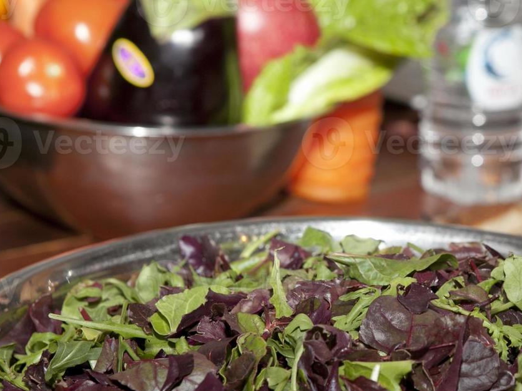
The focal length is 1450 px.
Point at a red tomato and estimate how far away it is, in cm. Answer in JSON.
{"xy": [40, 80], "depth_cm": 103.3}
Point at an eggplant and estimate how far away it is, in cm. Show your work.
Pixel: (167, 75)
Edge pixels: (88, 81), (239, 70)
Span in pixels = √((239 − 88)² + (81 − 70)²) = 151 px
True span ≈ 10.7 cm
Depth = focal length × true span ÷ span in pixels = 1450 × 10.7 ÷ 151 = 102.7 cm
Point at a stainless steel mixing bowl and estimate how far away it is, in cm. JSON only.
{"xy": [126, 167], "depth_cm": 100.2}
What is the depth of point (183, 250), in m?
0.802
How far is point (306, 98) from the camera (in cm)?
113.0
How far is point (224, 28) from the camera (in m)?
1.044
